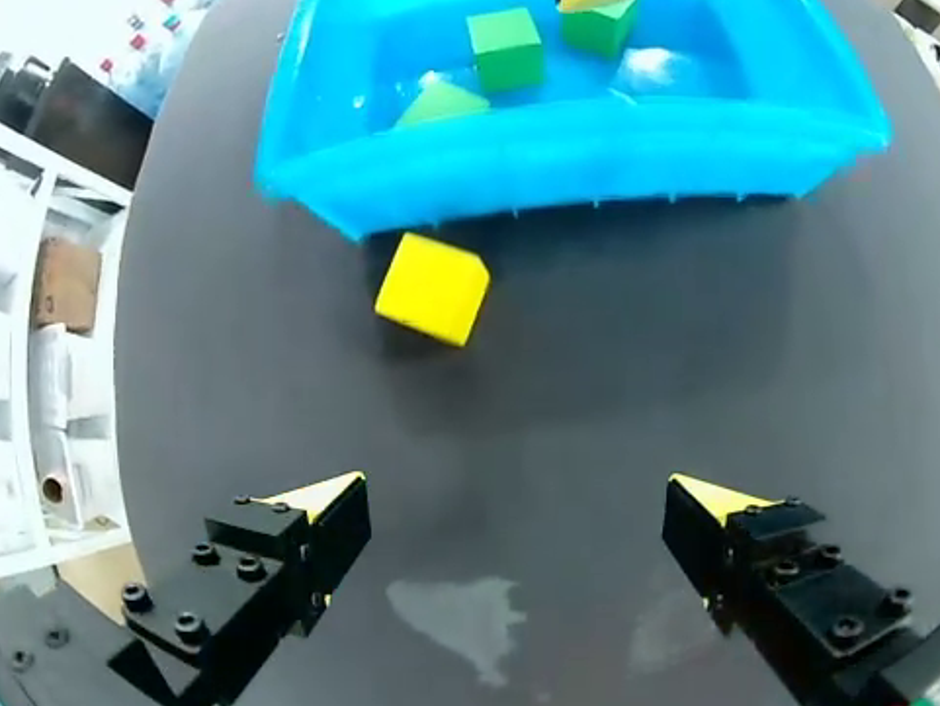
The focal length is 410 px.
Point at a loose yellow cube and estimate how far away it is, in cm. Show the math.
Location: (434, 288)
Opposite edges: (418, 331), (450, 245)
Size in the image = √((450 - 418)² + (331 - 245)²) = 92 px
Physical size ≈ 3.3 cm
Depth = focal length · physical size / size in the image = 410 · 3.3 / 92 = 14.7 cm
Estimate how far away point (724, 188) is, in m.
0.15
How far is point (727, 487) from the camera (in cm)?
15.2
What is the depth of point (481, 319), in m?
0.17
